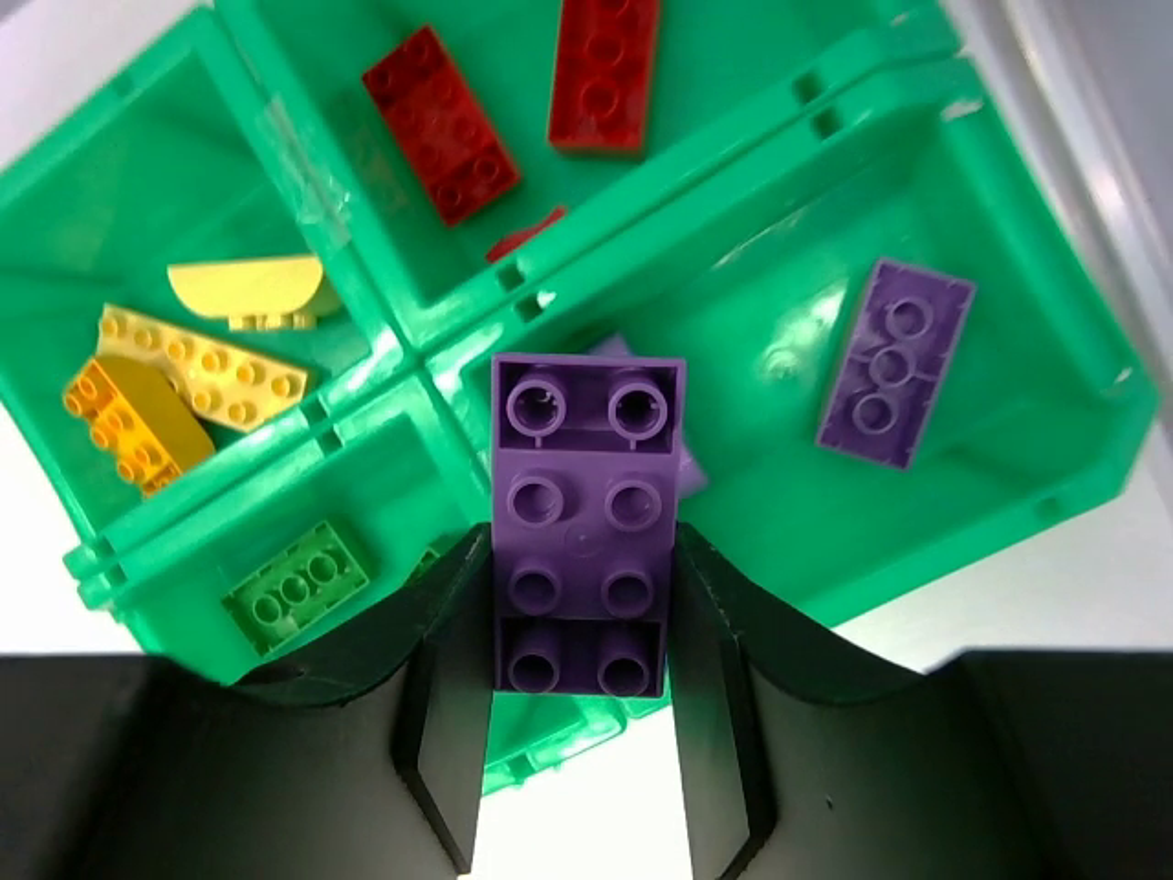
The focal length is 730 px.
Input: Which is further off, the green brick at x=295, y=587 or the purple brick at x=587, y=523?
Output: the green brick
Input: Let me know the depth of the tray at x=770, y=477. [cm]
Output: approx. 25.8 cm
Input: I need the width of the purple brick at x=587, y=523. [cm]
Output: approx. 3.1 cm
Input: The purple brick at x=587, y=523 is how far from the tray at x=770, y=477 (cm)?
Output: approx. 15.0 cm
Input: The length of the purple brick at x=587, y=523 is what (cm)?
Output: approx. 6.1 cm
